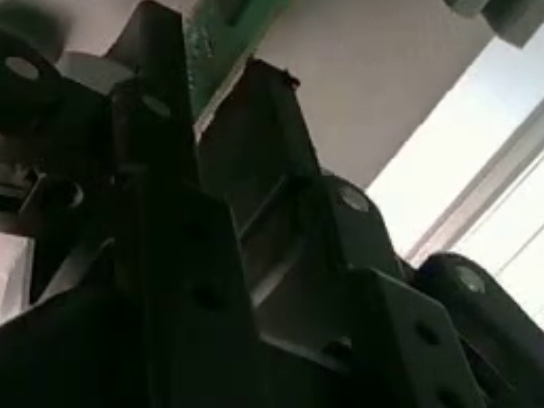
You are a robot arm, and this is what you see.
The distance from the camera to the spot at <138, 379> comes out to 3.0 inches.
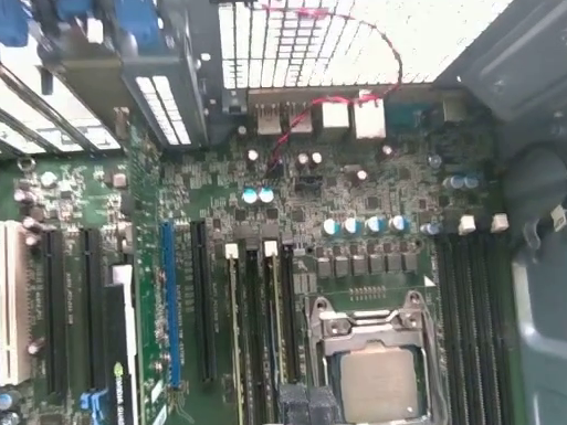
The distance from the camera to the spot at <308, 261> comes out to 10.1 inches.
